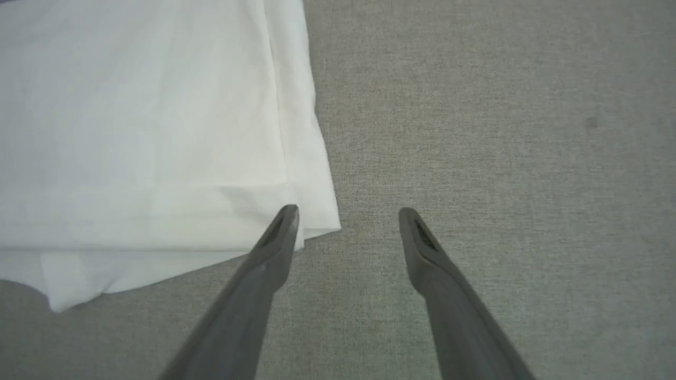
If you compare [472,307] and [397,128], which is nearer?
[472,307]

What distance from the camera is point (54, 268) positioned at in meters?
0.140

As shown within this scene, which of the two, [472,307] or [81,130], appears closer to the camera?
[472,307]

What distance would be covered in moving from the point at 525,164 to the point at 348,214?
10.4cm

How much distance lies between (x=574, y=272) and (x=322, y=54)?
19.3 centimetres

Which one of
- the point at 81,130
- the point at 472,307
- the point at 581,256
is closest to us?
the point at 472,307

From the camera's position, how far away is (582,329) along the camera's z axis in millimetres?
126

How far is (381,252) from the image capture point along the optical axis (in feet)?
0.450

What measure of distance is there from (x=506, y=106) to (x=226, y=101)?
0.169 m

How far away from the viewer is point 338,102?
162 millimetres

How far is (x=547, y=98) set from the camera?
0.500 ft

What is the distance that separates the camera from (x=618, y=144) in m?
0.142

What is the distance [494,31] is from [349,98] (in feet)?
0.345

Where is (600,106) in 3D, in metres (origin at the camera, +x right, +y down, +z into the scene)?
(0.157, -0.050, 0.148)

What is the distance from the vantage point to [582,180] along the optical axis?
0.461ft

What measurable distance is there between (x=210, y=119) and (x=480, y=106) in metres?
0.162

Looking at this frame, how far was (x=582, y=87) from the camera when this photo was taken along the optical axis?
0.151m

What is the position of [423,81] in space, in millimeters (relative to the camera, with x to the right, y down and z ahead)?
(54, -67, 160)

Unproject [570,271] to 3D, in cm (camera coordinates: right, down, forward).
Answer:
(12.2, 4.3, 13.2)

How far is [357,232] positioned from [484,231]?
68mm

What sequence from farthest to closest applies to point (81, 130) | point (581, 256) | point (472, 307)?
point (81, 130), point (581, 256), point (472, 307)

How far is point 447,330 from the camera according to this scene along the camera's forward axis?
0.066 meters

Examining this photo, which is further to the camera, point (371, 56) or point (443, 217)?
point (371, 56)
